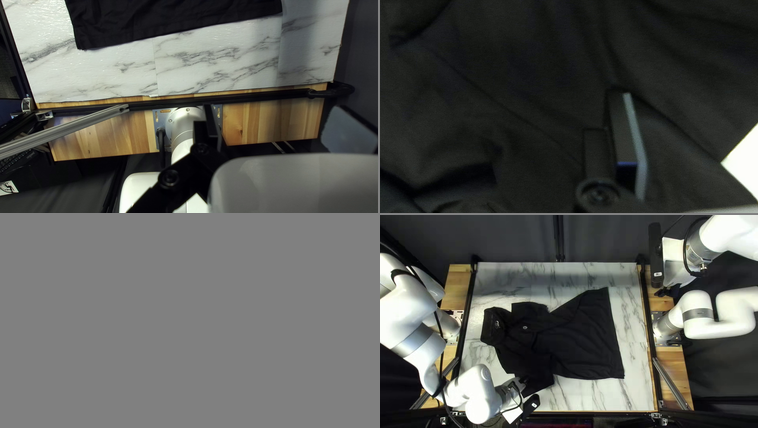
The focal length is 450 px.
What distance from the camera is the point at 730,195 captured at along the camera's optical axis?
25.1 centimetres

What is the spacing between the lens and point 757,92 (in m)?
0.216

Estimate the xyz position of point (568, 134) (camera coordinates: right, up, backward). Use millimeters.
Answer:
(0, -16, -252)

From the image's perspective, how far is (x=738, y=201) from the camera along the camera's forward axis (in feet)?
0.824

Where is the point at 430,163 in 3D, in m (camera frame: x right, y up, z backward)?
(-0.098, -0.040, -0.317)

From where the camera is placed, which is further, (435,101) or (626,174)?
(435,101)

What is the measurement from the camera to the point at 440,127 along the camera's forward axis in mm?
296

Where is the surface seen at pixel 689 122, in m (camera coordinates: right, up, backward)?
(0.063, -0.009, -0.237)

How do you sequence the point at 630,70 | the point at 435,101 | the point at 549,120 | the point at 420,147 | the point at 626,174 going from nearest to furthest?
the point at 626,174
the point at 630,70
the point at 549,120
the point at 435,101
the point at 420,147

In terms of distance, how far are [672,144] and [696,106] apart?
2.6 centimetres

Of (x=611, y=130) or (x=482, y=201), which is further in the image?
(x=482, y=201)

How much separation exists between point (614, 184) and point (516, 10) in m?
0.142

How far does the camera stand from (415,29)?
250 mm

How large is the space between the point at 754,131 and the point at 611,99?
13.0 cm

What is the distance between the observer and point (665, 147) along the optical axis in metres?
0.245

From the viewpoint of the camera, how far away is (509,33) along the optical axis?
230 millimetres

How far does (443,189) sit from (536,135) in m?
0.103

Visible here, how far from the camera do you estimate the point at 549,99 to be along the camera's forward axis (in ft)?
0.797

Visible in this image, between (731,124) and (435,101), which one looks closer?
(731,124)

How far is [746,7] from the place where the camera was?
19.5cm

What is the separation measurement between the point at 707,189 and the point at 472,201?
0.160 metres

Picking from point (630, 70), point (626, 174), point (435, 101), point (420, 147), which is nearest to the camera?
point (626, 174)

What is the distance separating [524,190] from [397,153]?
0.352 ft
